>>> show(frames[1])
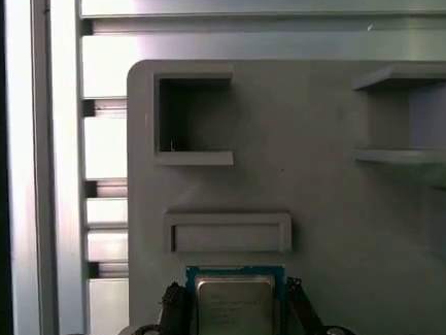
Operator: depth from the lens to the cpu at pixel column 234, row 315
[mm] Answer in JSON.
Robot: {"answer_mm": 149}
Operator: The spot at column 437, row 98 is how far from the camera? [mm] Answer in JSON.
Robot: {"answer_mm": 172}
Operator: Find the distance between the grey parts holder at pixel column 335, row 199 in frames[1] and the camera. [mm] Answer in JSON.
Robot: {"answer_mm": 198}
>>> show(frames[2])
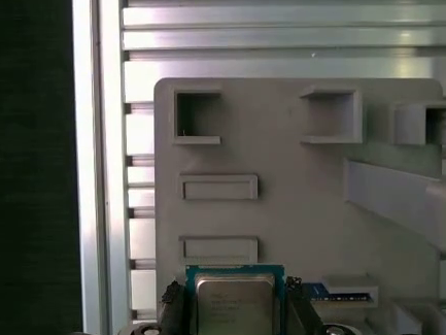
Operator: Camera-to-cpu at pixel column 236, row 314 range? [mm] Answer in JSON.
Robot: {"answer_mm": 154}
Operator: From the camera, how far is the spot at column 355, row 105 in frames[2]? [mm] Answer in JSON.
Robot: {"answer_mm": 268}
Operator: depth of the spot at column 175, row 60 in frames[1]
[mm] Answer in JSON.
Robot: {"answer_mm": 192}
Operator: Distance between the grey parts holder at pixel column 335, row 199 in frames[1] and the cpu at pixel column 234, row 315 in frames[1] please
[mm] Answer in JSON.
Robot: {"answer_mm": 80}
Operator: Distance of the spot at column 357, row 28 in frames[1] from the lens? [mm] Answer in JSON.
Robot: {"answer_mm": 201}
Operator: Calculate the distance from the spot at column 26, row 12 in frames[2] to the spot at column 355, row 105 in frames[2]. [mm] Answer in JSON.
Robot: {"answer_mm": 1128}
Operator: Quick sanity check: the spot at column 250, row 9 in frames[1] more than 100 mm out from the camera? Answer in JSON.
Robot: {"answer": true}
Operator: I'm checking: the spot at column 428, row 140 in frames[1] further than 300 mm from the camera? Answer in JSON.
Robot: {"answer": false}
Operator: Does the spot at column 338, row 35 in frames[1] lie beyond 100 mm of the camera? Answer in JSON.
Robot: {"answer": true}
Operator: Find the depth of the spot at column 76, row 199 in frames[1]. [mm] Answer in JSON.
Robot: {"answer_mm": 200}
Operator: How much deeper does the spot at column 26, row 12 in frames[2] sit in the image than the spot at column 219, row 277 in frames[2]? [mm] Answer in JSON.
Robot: {"answer_mm": 952}
